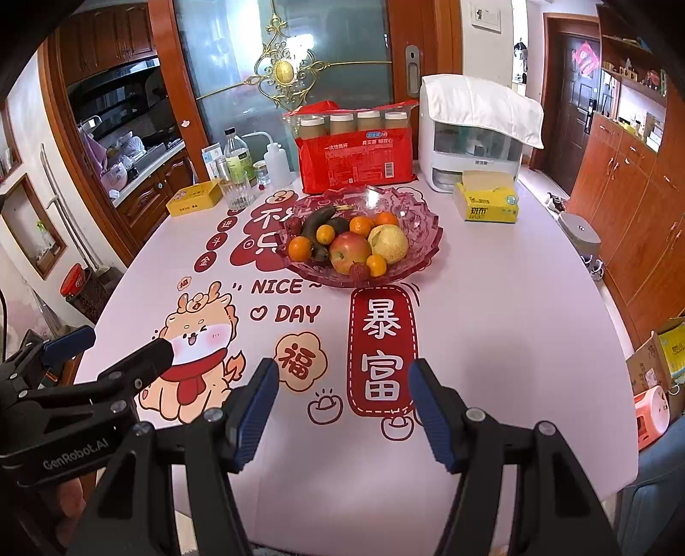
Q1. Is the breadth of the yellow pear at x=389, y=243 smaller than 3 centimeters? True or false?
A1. false

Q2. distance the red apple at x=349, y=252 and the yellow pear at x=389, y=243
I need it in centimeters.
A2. approx. 6.4 centimeters

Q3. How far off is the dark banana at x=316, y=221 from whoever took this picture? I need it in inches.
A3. approx. 17.3 inches

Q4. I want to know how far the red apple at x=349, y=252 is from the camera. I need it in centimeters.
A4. approx. 39.6 centimeters

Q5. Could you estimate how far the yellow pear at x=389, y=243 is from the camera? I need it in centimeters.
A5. approx. 38.9 centimeters

